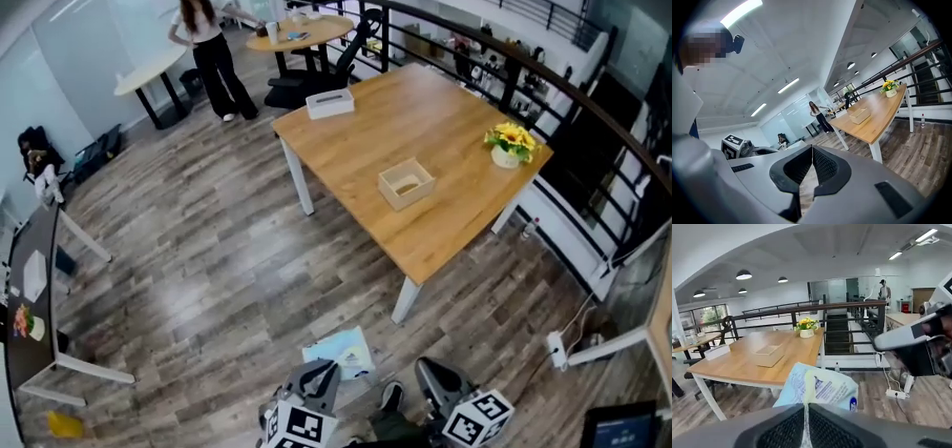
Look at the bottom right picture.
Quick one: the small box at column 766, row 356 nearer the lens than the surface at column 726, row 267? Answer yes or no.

yes

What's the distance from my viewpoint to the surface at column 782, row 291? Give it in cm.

663.5 centimetres

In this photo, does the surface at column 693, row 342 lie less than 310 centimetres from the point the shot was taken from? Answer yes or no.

yes

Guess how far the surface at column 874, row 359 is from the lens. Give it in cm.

176.6 centimetres

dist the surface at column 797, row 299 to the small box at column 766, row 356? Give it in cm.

644.4 centimetres

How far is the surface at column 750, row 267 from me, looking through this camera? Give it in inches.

215.8 inches

